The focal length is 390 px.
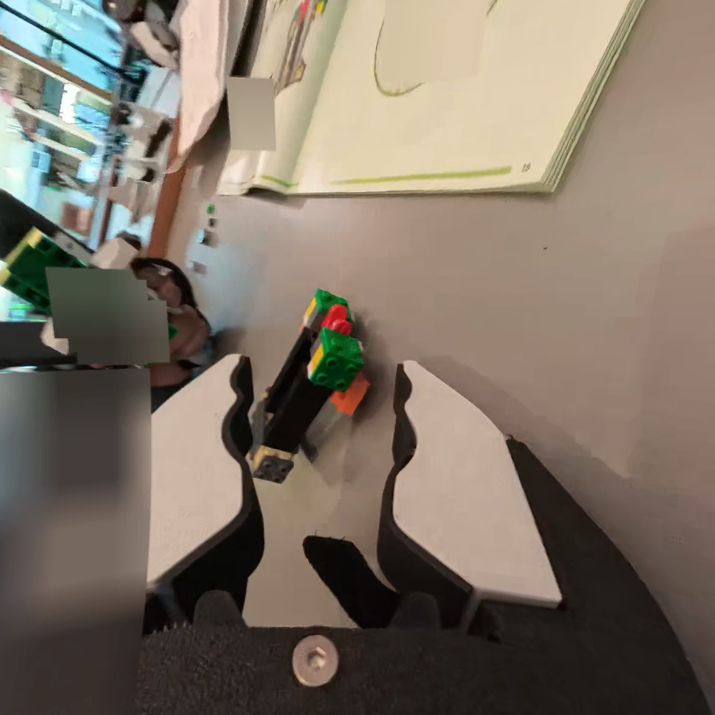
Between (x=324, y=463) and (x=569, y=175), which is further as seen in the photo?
(x=324, y=463)

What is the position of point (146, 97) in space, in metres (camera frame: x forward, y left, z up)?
(1.120, 0.607, 0.727)

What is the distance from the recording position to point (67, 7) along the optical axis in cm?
478.9

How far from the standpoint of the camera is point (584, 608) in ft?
0.195

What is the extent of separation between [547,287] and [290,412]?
4.32 inches

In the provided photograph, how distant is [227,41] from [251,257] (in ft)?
0.933

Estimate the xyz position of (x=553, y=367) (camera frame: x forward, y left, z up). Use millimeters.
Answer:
(116, -54, -4)

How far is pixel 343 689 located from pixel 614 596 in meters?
0.045

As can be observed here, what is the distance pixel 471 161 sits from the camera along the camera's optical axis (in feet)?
0.510

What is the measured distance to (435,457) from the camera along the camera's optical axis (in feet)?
0.285

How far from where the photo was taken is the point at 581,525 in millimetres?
73

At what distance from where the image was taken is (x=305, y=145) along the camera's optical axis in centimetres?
27.3

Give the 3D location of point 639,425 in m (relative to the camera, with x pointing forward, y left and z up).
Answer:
(0.097, -0.065, -0.017)

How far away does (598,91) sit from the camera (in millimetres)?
126

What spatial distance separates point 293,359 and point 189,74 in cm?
46.1

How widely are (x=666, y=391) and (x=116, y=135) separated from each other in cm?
636.5

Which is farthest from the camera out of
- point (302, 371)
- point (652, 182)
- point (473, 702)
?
point (302, 371)

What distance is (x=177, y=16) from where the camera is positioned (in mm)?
766

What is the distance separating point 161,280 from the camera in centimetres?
25.9

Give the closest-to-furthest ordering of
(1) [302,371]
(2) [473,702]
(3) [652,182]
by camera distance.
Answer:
(2) [473,702]
(3) [652,182]
(1) [302,371]

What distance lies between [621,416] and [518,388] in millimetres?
27

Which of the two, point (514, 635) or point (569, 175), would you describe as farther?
point (569, 175)
